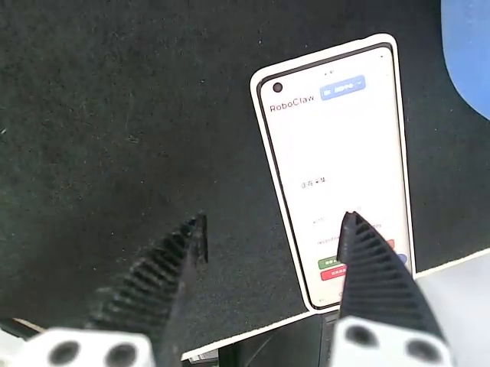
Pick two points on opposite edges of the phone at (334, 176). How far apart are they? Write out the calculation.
Actual size ≈ 7.4 cm
Edge pixels: (274, 187), (406, 164)
Size in pixels = √((406 - 274)² + (187 - 164)²) = 134 px
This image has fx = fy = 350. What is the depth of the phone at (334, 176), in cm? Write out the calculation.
Depth = focal length × actual size / size in pixels = 350 × 7.4 / 134 = 19.3 cm
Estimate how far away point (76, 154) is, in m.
0.18
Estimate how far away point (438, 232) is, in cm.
21.3
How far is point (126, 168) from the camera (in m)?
0.19
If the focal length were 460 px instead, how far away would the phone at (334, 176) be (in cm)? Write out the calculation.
Depth = focal length × actual size / size in pixels = 460 × 7.4 / 134 = 25.4 cm
